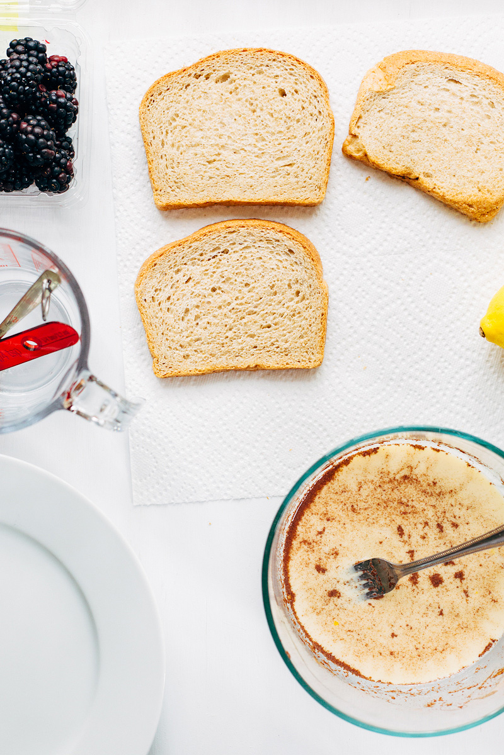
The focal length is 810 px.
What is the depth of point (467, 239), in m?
0.503
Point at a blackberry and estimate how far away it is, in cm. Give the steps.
Pixel: (35, 141)
Endpoints: (30, 116), (41, 167)
Span in pixels = sqrt((41 - 30)**2 + (167 - 116)**2) = 52 px
Physical span ~ 2.9 cm
Distance from the camera = focal length * physical span / span in pixels = 810 * 2.9 / 52 = 45.2 cm
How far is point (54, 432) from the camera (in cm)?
50.4
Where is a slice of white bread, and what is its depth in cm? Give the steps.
Pixel: (238, 131)
Endpoints: (144, 140), (333, 122)
Span in pixels = sqrt((333 - 144)**2 + (140 - 122)**2) = 190 px
Physical span ~ 11.6 cm
Distance from the camera = focal length * physical span / span in pixels = 810 * 11.6 / 190 = 49.5 cm
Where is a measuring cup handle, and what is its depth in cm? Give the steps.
Pixel: (99, 402)
Endpoints: (69, 388), (132, 418)
Span in pixels = sqrt((132 - 69)**2 + (418 - 388)**2) = 70 px
Physical span ~ 3.8 cm
Distance from the camera = focal length * physical span / span in pixels = 810 * 3.8 / 70 = 44.0 cm
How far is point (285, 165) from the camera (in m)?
0.494
